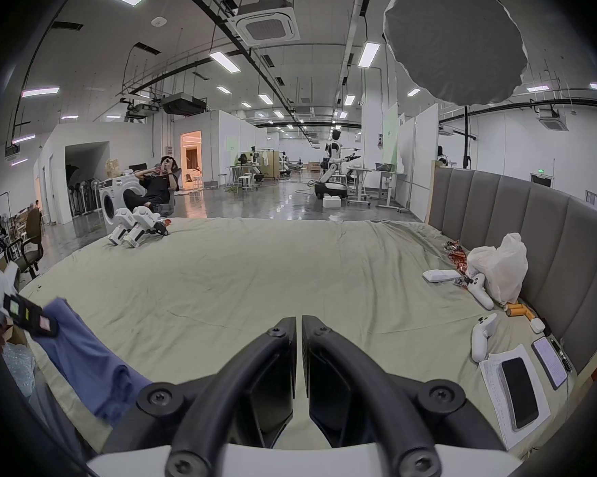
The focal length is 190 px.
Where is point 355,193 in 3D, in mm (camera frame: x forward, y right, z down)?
(4331, 1327, -1052)

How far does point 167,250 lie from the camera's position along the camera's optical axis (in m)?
0.685

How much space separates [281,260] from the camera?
635 millimetres

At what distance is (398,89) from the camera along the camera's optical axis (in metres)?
4.525

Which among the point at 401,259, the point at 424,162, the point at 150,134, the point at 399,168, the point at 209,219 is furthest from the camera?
the point at 150,134

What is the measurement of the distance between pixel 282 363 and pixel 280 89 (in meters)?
8.270

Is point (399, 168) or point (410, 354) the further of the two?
point (399, 168)

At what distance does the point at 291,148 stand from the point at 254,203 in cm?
355.9

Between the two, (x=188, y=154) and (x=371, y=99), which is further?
(x=188, y=154)

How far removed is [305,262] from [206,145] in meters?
7.236

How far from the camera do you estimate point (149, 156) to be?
18.044ft

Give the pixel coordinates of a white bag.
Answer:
(499, 266)

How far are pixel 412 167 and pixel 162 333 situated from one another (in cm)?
377.1

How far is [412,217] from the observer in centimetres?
288.9

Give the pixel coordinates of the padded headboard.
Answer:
(542, 237)

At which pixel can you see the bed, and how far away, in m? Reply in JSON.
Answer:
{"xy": [269, 272], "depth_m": 0.566}

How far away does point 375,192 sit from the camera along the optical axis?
16.033 ft

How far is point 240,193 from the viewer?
5.009m

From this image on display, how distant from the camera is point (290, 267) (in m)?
0.596

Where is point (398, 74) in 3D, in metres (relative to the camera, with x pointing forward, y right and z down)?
(4.178, 3.181, -5.276)

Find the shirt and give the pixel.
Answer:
[83, 354]
